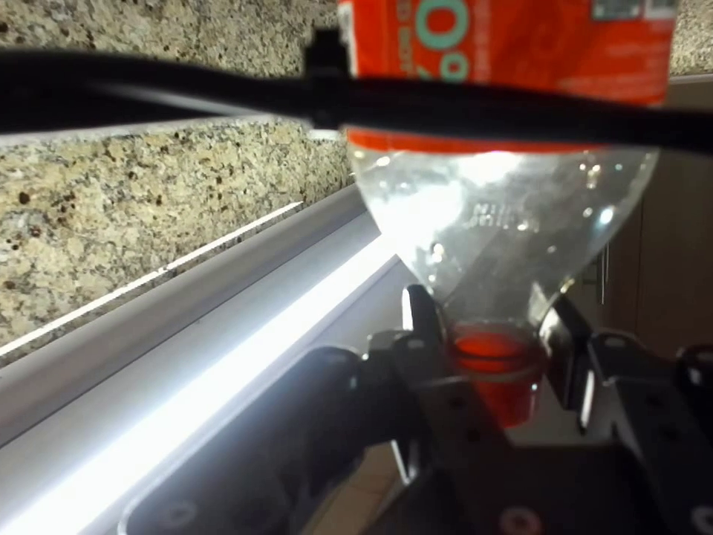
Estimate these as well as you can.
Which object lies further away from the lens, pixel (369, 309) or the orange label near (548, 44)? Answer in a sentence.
From the camera's viewpoint, the farther of pixel (369, 309) and the orange label near (548, 44) is pixel (369, 309).

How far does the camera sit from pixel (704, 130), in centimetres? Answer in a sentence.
Looking through the camera, pixel (704, 130) is about 8.2 cm away.

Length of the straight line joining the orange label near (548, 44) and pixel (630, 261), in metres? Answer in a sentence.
The direct distance between the orange label near (548, 44) and pixel (630, 261) works out to 1.816 m.

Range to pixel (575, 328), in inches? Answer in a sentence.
The camera is separated from pixel (575, 328) by 5.5 in.

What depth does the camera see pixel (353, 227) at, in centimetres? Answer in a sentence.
Looking through the camera, pixel (353, 227) is about 70.0 cm away.

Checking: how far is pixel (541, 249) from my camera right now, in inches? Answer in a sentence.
The range from the camera to pixel (541, 249) is 4.7 in.

